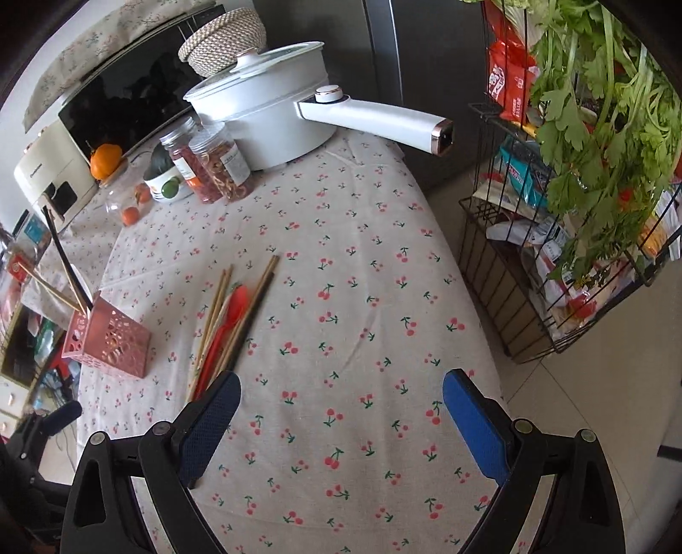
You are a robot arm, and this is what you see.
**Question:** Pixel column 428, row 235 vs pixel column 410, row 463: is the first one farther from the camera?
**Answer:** Yes.

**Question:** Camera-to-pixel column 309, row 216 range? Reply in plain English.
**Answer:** Seen from the camera, pixel column 309, row 216 lies at a depth of 12.2 inches.

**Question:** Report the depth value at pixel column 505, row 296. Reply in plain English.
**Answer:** In this image, the depth of pixel column 505, row 296 is roughly 15.0 inches.

